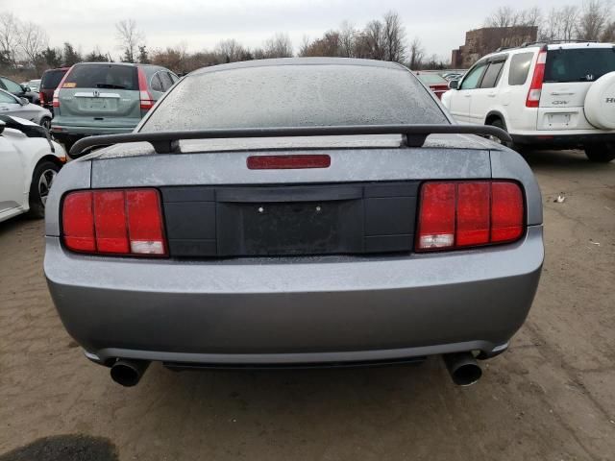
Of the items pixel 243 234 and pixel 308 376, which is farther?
pixel 308 376

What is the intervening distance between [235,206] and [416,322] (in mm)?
778

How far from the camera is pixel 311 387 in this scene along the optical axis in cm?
250

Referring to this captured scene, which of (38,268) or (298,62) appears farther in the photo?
(38,268)

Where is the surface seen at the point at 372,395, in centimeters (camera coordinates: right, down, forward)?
(33, 85, 243)

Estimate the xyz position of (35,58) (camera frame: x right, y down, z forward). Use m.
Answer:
(-37.92, -24.01, 65.94)

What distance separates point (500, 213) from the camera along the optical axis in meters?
1.81

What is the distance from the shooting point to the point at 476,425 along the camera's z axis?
2.19 meters

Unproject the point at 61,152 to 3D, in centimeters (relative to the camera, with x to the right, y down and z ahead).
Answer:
(-310, -99, 599)

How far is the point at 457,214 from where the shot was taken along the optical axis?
1777 mm

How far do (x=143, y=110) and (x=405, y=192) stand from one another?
26.3 feet

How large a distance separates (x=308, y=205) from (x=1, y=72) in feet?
226

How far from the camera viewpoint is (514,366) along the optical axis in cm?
263

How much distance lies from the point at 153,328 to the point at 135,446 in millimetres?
729

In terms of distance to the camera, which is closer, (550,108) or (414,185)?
(414,185)

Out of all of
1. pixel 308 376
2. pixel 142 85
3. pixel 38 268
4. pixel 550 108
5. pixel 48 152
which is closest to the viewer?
pixel 308 376

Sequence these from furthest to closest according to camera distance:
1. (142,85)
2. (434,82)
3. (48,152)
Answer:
(434,82)
(142,85)
(48,152)

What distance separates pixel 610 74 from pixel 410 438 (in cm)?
672

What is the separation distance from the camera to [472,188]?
1778 millimetres

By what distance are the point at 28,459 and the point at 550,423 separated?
2329 millimetres

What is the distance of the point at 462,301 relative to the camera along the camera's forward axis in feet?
5.61

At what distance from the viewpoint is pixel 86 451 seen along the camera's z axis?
81.7 inches

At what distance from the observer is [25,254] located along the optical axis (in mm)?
4535
